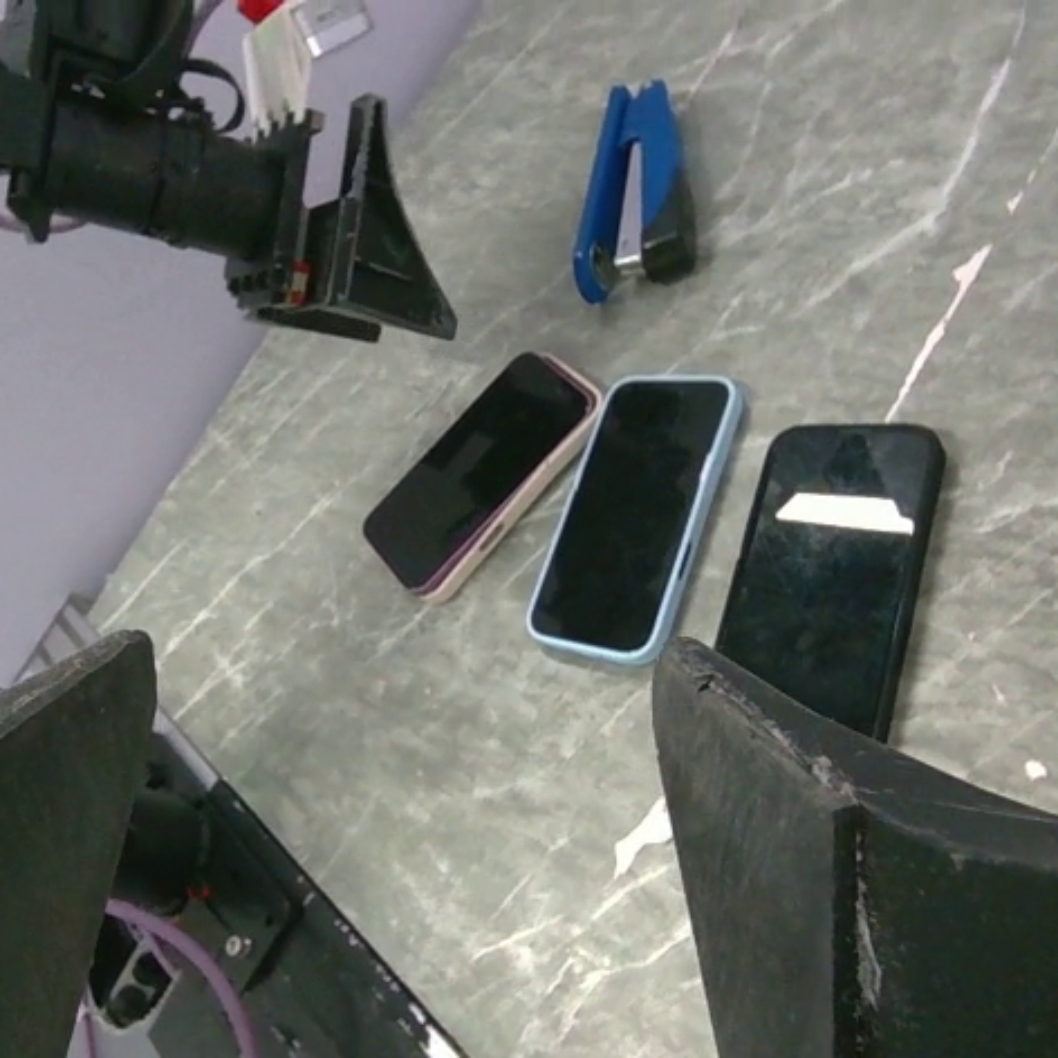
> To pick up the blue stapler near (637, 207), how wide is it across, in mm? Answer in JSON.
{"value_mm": 58}
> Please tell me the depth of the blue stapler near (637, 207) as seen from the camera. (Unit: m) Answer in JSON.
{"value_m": 0.553}
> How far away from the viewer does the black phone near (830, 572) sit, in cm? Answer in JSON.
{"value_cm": 40.8}
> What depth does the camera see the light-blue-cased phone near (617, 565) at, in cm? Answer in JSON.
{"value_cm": 47.2}
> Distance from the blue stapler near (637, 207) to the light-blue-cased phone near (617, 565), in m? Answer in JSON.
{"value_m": 0.219}
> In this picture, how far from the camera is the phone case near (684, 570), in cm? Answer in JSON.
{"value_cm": 45.3}
